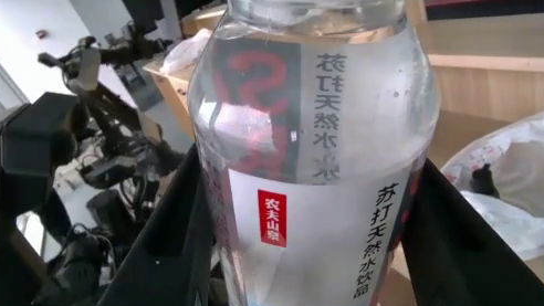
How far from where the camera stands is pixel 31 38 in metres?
3.644

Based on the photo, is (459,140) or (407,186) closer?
(407,186)

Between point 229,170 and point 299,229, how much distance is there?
0.021 meters

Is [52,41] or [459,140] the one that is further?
[52,41]

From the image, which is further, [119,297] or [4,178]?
[4,178]

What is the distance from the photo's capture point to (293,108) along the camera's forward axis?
0.237ft

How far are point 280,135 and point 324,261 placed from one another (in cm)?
3.7

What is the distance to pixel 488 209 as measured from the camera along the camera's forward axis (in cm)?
58.9

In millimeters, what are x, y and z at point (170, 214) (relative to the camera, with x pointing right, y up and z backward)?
(-26, -15, -90)

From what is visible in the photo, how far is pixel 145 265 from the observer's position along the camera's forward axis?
0.251ft

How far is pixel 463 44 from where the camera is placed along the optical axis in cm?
82.3

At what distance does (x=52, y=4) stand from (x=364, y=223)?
14.591ft

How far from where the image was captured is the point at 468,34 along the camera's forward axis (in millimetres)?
856

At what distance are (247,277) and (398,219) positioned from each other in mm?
45

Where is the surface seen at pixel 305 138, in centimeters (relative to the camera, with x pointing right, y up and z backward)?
(0.7, 0.3, -7.3)

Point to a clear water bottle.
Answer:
(315,96)

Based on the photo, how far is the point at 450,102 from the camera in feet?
3.337

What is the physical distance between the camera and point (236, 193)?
85 mm
